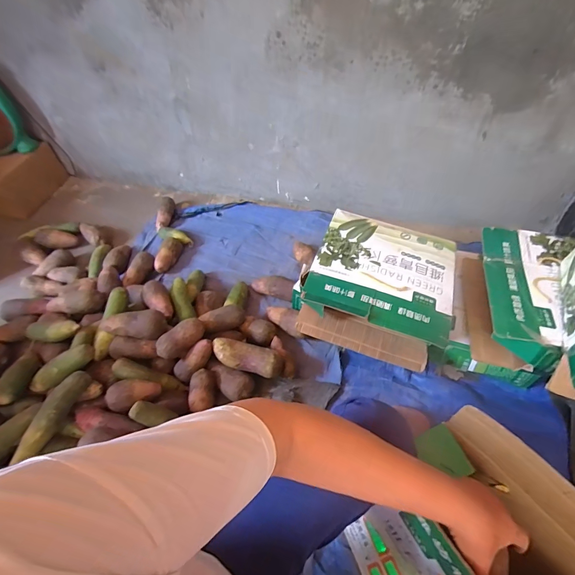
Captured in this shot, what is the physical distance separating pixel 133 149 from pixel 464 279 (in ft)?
4.48

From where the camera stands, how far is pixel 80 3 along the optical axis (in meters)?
0.94

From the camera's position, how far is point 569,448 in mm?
766

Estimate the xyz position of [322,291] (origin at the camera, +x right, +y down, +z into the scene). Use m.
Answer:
(0.083, 0.009, 0.770)

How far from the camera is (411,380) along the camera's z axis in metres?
0.91

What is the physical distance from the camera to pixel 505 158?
1044 millimetres

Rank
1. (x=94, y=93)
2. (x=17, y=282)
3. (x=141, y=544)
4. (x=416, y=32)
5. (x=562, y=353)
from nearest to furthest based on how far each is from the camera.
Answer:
(x=141, y=544)
(x=562, y=353)
(x=416, y=32)
(x=17, y=282)
(x=94, y=93)

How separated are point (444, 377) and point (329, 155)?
0.84 meters

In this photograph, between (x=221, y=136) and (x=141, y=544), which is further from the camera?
(x=221, y=136)

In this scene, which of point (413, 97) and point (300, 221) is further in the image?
point (300, 221)

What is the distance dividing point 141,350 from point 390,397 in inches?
27.09

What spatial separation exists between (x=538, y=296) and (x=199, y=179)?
4.217 feet

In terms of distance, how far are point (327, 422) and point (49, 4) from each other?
1.31 meters

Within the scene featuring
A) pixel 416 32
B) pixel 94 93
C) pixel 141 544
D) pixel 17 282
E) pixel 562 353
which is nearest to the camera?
pixel 141 544

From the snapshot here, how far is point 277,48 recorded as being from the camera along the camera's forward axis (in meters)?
0.99

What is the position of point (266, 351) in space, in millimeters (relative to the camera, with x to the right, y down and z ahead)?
(-58, 173, 882)

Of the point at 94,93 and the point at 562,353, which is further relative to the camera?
the point at 94,93

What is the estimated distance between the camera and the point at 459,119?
1.00m

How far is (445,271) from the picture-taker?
2.727 ft

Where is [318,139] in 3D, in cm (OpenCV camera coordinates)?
(11.0, -52.7, 115.8)

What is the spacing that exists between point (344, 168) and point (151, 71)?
2.387 ft

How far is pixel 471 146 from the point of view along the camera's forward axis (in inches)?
41.30

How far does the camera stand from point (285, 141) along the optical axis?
1200mm
